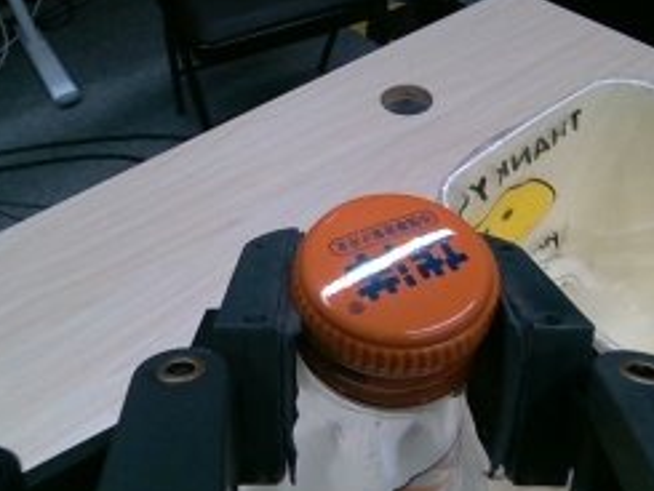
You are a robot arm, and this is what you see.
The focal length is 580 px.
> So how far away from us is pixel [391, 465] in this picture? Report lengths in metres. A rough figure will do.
I'd say 0.09 metres.
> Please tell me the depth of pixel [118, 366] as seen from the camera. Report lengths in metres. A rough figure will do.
I'd estimate 0.38 metres.
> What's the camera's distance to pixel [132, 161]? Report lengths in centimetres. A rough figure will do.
Around 150 centimetres.
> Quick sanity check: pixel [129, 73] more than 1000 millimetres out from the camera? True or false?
True
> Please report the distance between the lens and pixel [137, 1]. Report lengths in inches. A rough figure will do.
Close to 81 inches.
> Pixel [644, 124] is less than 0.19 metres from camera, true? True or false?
False
